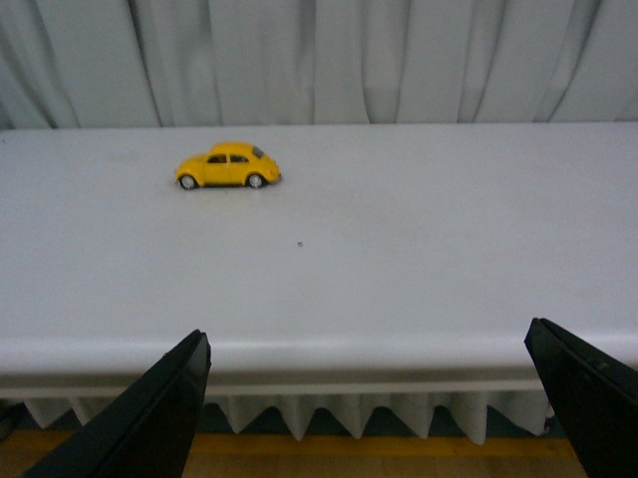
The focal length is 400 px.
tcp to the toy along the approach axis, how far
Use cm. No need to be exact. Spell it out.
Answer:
thirty-nine centimetres
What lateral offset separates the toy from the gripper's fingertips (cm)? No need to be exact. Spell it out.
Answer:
left: twelve centimetres
